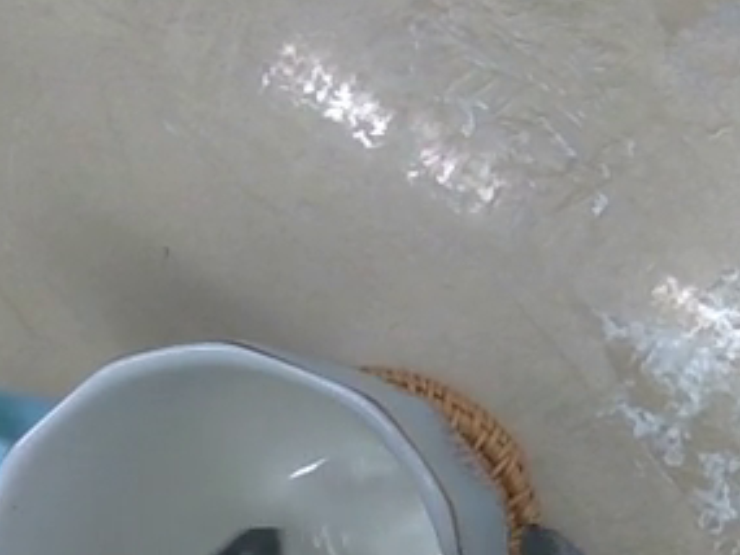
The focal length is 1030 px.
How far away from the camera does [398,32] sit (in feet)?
0.92

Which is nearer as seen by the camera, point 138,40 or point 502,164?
point 502,164

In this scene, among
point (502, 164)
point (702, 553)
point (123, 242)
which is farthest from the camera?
point (123, 242)

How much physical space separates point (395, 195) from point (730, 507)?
0.385 ft

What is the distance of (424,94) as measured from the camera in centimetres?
27.7

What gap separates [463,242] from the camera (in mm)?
270

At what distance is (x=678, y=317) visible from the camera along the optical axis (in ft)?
0.84

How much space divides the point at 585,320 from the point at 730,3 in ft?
0.28

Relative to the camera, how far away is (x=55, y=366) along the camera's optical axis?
29.3 cm

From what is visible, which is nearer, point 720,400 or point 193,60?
point 720,400

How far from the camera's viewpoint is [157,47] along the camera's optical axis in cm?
29.7

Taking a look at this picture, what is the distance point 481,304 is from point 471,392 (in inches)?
0.91

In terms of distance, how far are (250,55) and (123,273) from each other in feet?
0.23

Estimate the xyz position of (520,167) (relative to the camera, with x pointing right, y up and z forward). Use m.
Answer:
(0.039, 0.028, 0.269)

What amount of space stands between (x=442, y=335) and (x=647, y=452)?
6.1 cm

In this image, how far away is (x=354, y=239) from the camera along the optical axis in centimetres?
27.7

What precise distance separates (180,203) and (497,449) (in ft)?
0.36

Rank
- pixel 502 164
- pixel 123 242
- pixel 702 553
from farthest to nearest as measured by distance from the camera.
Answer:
pixel 123 242 → pixel 502 164 → pixel 702 553

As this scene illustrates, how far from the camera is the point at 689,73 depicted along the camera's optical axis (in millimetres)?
262

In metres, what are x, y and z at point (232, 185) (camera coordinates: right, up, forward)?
(-0.037, 0.024, 0.287)

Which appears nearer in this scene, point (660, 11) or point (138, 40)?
point (660, 11)

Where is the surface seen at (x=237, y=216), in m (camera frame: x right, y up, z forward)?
(-0.036, 0.016, 0.286)

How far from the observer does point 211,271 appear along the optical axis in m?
0.28
